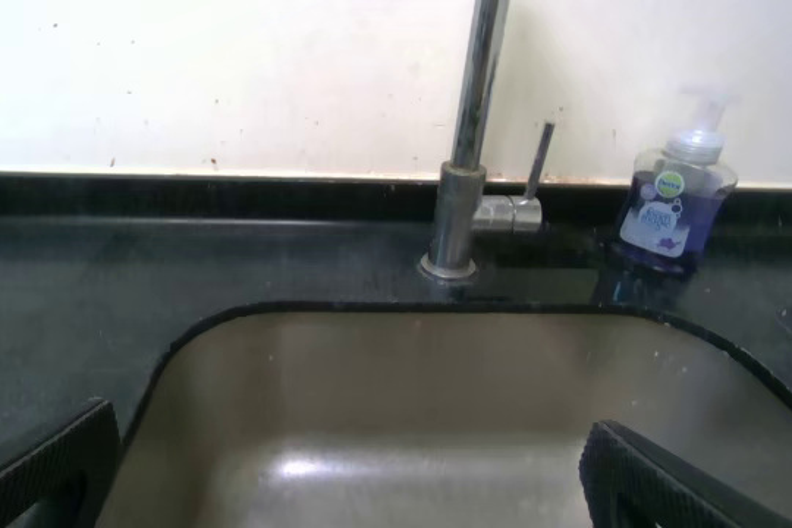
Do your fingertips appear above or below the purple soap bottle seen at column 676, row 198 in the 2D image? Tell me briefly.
The fingertips appear below the purple soap bottle seen at column 676, row 198 in the 2D image.
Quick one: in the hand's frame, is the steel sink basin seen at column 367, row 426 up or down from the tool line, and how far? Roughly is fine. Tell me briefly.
Move the gripper 273 mm down.
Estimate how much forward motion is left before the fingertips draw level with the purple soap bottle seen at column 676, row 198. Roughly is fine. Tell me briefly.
Something like 329 mm.
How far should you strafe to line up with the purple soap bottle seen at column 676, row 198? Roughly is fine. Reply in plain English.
Roughly 277 mm to the right for the purple soap bottle seen at column 676, row 198.
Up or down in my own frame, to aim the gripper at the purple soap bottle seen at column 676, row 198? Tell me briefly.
The gripper should go down.
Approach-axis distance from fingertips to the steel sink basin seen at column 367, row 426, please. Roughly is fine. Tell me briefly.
Approximately 263 mm.
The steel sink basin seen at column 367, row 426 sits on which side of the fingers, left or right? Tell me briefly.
Should be right.
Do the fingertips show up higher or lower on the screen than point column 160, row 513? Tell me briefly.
The fingertips are higher in the photo.
